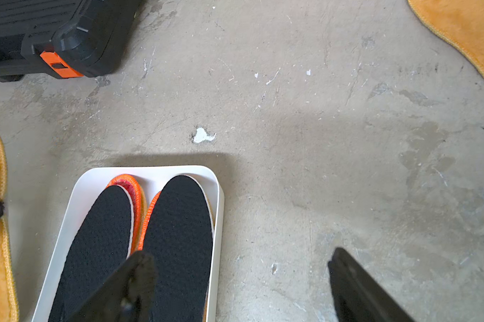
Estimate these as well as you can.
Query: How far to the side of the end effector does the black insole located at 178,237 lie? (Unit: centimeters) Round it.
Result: Should be 6 cm to the left.
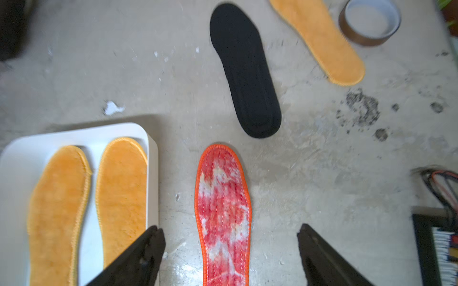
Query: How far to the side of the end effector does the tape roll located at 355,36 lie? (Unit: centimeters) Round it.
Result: Should be 20 cm to the right.
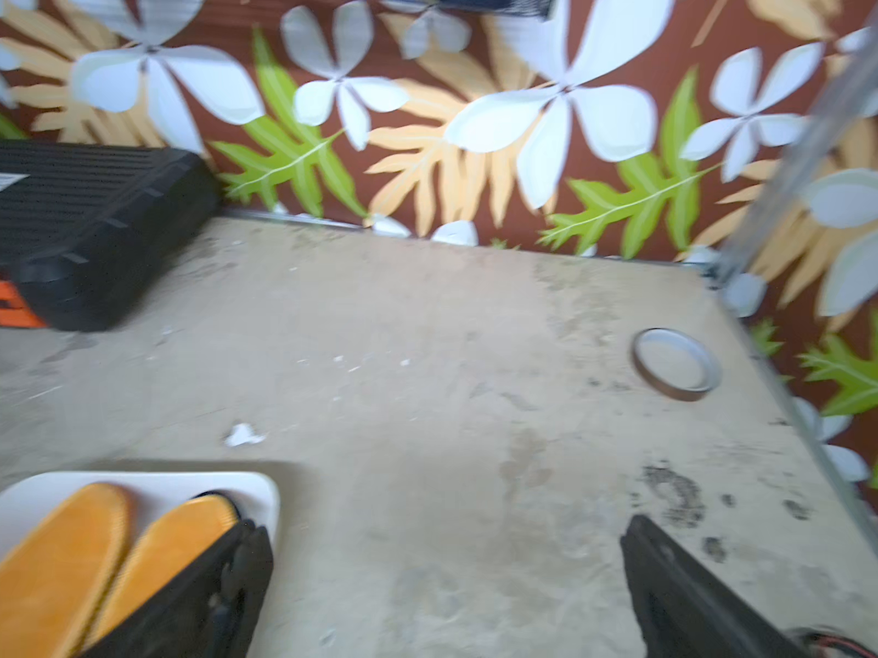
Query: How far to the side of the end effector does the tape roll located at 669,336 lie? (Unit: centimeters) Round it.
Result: Should be 27 cm to the right.
